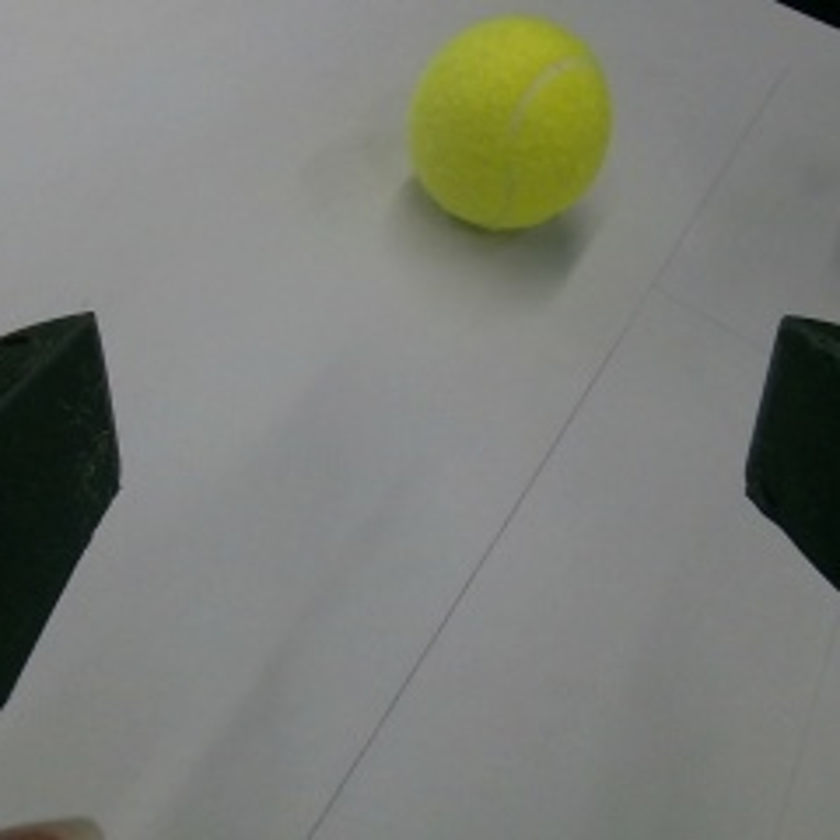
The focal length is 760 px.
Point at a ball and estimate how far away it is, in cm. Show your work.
Location: (509, 117)
Edges: (411, 122), (610, 122)
Size in the image = 610 - 411 = 199 px
Actual size ≈ 6.2 cm
Distance from the camera = focal length × actual size / size in the image = 760 × 6.2 / 199 = 23.7 cm
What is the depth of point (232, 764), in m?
0.167
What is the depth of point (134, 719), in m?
0.169
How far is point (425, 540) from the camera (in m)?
0.204
